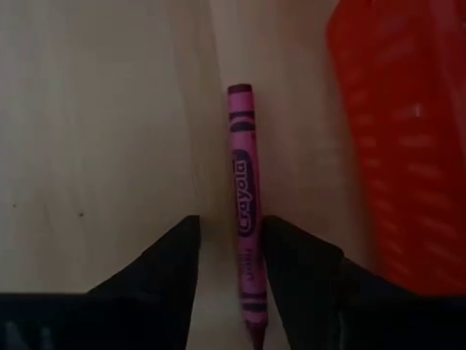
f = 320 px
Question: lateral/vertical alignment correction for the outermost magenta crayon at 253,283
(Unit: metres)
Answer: right: 0.005 metres, down: 0.011 metres

